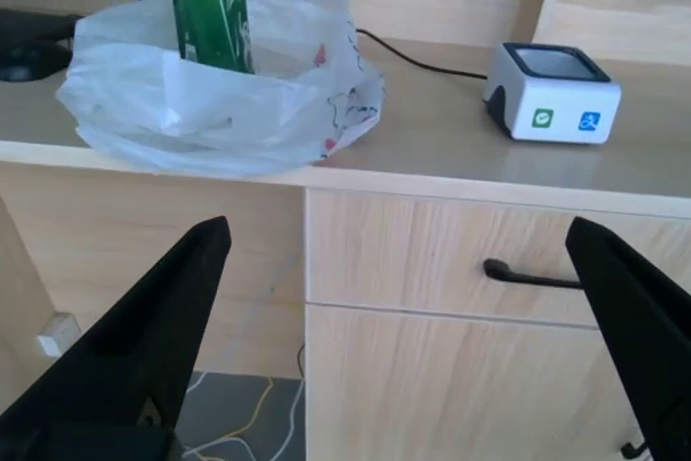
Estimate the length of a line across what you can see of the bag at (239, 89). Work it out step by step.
True size ≈ 21.8 cm
Edges: (60, 89), (382, 89)
Size in pixels = 382 - 60 = 322 px
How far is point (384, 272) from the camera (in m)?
0.412
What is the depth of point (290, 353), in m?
1.139
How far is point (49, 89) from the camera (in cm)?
43.6
